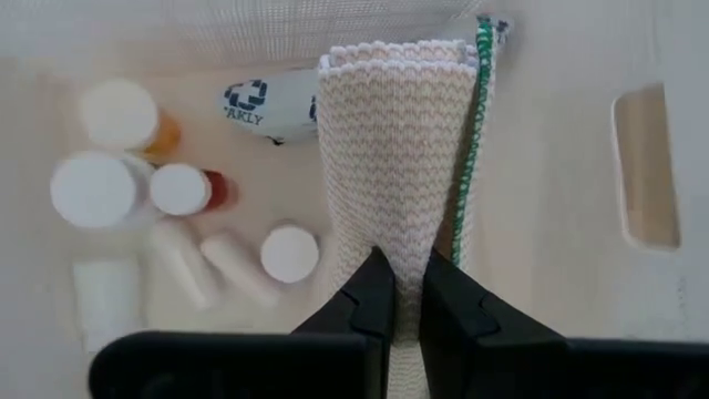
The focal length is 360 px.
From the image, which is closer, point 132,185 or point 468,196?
point 468,196

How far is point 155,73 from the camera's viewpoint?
0.953 ft

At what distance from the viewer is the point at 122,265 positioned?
0.275 meters

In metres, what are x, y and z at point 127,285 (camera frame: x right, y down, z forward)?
(-0.178, 0.064, 0.276)

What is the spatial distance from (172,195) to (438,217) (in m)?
0.191

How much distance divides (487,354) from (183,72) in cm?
32.3

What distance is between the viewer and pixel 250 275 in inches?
12.12

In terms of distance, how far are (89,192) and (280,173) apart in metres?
0.144

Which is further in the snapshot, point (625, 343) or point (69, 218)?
point (69, 218)

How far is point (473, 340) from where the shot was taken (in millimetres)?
57

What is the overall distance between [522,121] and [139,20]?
0.275 meters

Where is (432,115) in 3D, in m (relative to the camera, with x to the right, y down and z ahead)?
(0.017, -0.020, 0.083)

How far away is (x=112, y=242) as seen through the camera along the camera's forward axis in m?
0.277

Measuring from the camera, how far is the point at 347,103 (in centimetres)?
8.6

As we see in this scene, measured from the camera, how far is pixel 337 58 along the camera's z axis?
0.088m

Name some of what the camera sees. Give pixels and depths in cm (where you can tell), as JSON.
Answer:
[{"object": "printed packet", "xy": [266, 104]}, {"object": "beige woven bandage", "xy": [396, 155], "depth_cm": 8.5}]

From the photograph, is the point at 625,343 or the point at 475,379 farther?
the point at 475,379

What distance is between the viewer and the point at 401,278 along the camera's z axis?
0.088 m
